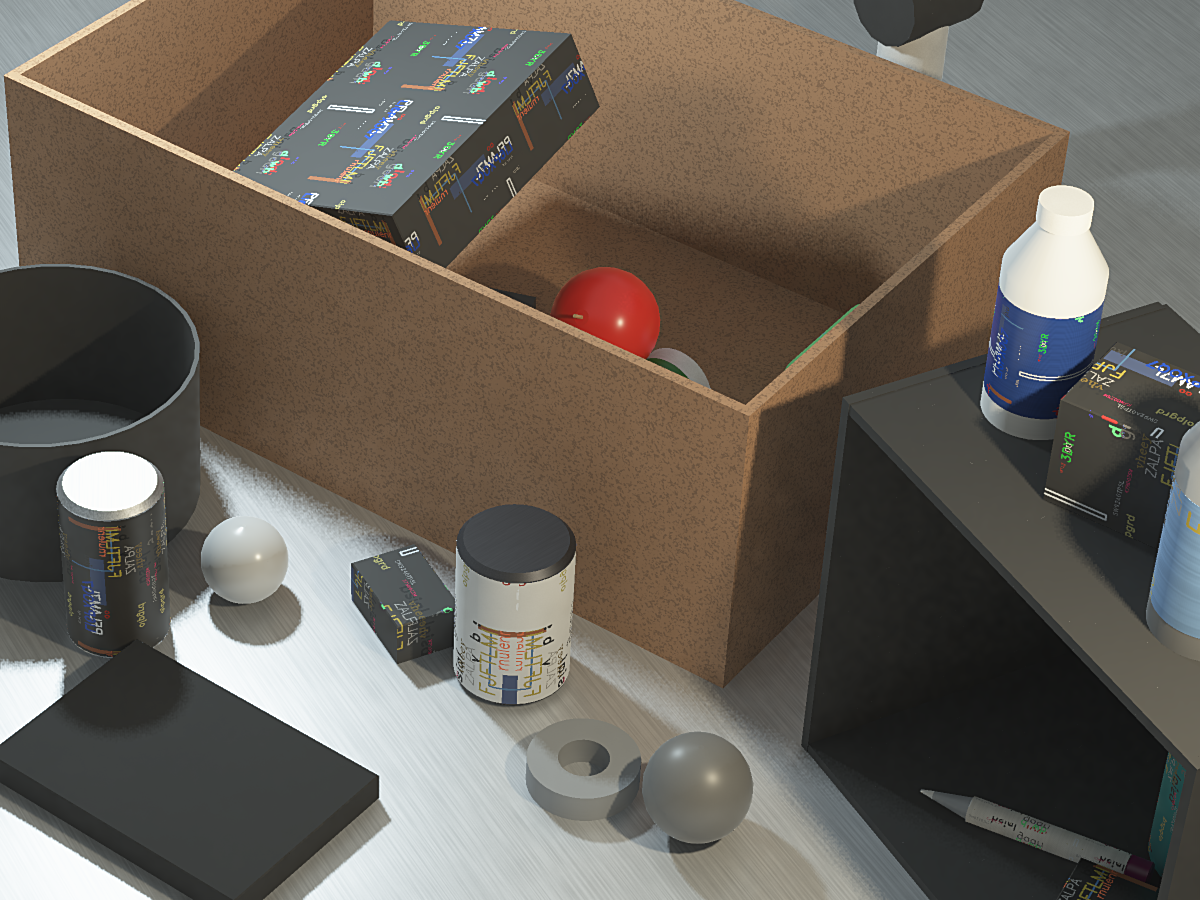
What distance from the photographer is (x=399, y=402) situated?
6.777 ft

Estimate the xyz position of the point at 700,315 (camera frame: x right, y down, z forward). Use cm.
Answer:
(7.4, -9.9, 232.9)

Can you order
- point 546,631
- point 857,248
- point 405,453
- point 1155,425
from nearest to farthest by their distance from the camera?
point 1155,425 < point 546,631 < point 405,453 < point 857,248

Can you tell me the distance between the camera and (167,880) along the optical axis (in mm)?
1861

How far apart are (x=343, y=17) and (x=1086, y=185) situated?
1.955 feet

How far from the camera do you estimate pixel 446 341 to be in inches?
79.08

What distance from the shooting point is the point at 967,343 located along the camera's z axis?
2142 mm

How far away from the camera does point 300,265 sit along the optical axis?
2.06 m

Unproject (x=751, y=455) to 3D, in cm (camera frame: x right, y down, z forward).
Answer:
(9.1, 0.3, 190.9)

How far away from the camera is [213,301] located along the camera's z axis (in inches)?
83.74

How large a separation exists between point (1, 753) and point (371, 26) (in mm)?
785

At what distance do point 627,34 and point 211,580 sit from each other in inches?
21.87

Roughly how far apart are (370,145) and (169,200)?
0.457 ft

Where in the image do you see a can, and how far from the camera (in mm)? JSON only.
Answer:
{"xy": [114, 552], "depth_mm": 1955}

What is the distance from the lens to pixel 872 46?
2.65 meters

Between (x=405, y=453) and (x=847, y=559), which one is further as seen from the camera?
(x=405, y=453)

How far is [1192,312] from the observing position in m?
2.37

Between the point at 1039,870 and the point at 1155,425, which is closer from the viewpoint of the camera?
the point at 1155,425
